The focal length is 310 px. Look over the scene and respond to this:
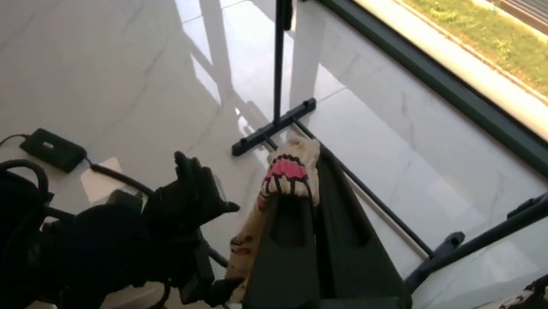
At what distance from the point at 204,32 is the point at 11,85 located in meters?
0.815

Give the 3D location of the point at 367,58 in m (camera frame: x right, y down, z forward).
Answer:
(0.387, -0.397, 1.252)

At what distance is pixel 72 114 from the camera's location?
1.167 meters

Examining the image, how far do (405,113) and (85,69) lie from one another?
4.335 ft

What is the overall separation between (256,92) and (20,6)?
1.328 m

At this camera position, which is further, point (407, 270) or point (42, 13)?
point (42, 13)

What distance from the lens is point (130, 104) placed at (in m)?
1.200

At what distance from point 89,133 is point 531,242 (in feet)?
4.902

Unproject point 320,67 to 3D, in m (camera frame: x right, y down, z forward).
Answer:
(0.192, -0.361, 1.258)

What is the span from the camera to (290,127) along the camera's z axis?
1.136 meters

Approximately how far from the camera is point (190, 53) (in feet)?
4.429

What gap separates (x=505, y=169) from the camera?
0.950 meters

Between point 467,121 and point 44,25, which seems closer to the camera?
point 467,121

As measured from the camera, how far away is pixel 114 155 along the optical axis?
106.7cm

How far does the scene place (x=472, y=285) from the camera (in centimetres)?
81.7

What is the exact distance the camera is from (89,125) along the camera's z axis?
3.737ft

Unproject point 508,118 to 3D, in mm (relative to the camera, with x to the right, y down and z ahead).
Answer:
(786, -122, 986)

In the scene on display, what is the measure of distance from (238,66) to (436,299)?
1.090 m

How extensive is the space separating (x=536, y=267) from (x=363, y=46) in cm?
97.7

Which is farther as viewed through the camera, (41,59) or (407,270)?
(41,59)

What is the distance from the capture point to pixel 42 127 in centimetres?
113.8
